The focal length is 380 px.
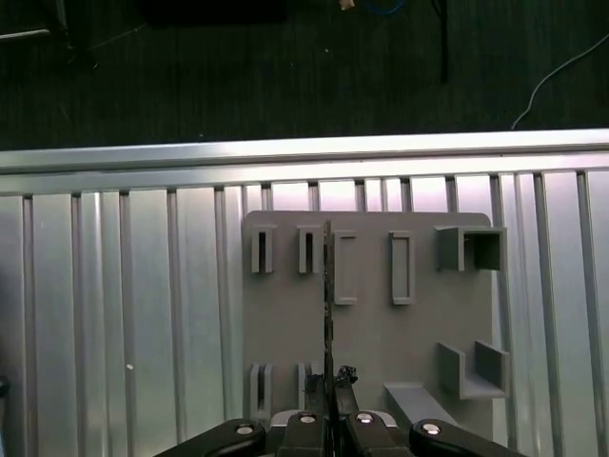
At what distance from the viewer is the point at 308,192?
32.2 cm

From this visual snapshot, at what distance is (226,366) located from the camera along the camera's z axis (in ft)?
1.016

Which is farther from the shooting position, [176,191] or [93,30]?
[93,30]

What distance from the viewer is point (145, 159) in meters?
0.314

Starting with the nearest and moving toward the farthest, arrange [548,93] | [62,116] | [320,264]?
[320,264], [62,116], [548,93]

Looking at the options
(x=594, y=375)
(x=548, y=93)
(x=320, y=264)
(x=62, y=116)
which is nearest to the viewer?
(x=320, y=264)

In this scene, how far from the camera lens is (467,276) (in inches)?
12.47

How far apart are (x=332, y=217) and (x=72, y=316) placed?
229 millimetres

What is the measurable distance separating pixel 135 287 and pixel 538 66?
1.393 metres

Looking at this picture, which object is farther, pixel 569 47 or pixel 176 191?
pixel 569 47

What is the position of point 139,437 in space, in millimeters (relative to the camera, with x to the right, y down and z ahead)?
(-134, 167, 306)

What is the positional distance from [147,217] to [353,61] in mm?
1039

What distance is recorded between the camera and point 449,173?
0.326 meters

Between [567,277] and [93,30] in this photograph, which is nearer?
[567,277]

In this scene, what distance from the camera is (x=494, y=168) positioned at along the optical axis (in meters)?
0.328

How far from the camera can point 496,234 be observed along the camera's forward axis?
0.286m

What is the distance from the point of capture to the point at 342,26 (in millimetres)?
1172

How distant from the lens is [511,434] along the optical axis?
320mm

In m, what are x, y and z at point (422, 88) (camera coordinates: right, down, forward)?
(0.371, -0.454, 1.171)

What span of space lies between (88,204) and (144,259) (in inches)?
2.57

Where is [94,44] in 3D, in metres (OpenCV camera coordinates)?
(-0.639, -0.580, 1.142)

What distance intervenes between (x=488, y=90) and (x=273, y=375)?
1.212 metres

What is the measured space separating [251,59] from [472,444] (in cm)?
122.5
